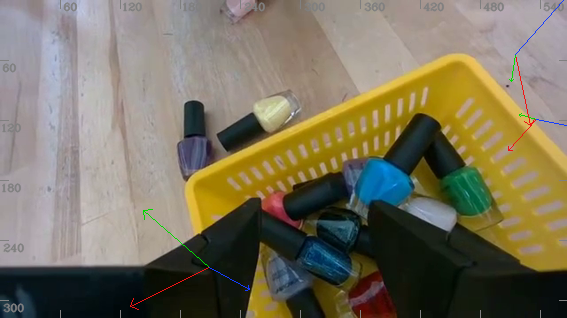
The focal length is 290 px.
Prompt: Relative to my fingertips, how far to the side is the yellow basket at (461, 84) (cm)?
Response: Estimate: 7.5 centimetres to the right.

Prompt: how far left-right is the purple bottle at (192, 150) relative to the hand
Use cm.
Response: My estimate is 7.6 centimetres to the left.

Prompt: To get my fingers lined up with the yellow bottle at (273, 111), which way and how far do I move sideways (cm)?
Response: From here, 1.9 centimetres to the left.

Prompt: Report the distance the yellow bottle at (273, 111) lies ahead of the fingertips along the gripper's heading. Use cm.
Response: Estimated 10.2 centimetres.

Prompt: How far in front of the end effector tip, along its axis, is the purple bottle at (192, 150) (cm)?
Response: About 9.6 centimetres along the axis.

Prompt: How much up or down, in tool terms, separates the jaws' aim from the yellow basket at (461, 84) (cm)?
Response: Moving 4.2 centimetres up aligns it.

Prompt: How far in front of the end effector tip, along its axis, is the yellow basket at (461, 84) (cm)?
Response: Still 4.7 centimetres.

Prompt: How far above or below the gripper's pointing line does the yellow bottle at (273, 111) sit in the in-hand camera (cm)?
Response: Go 1.8 centimetres up.

